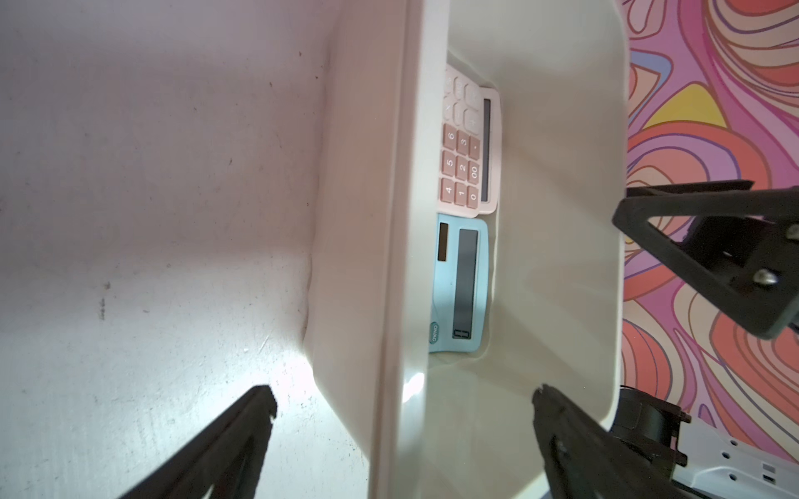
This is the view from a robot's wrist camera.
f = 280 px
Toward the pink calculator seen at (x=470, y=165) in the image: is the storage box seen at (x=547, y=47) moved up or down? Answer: down
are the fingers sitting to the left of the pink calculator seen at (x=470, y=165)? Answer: yes
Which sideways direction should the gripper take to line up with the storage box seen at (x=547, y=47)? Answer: right
